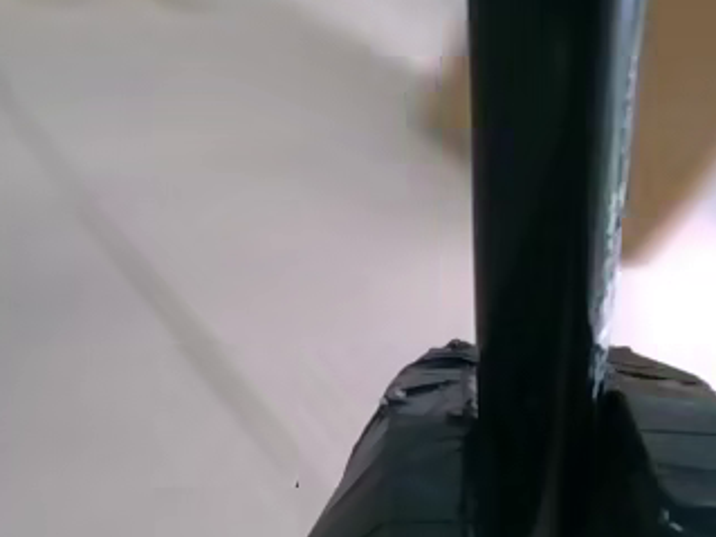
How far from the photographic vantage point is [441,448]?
0.072 meters

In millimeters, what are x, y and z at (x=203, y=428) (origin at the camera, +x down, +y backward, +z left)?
(47, -263, 45)

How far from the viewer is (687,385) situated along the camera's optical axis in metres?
0.080

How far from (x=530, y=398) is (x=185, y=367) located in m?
0.217

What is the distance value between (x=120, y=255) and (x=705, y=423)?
0.256m

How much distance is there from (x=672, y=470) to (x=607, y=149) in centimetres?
2.5

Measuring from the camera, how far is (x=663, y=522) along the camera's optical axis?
62mm

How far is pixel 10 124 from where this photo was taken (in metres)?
0.331

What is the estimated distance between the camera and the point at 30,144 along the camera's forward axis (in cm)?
32.6

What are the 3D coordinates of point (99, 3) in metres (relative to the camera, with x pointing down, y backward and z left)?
(-0.121, -0.420, 0.117)

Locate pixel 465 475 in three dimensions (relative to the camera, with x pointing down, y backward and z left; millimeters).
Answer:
(16, -69, -9)

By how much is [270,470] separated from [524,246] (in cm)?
20.6

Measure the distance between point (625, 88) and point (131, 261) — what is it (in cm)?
25.8

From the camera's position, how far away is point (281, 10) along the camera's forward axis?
1.650ft

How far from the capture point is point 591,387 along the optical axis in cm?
7.3

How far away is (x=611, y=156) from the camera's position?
0.065m

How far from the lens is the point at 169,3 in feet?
1.477
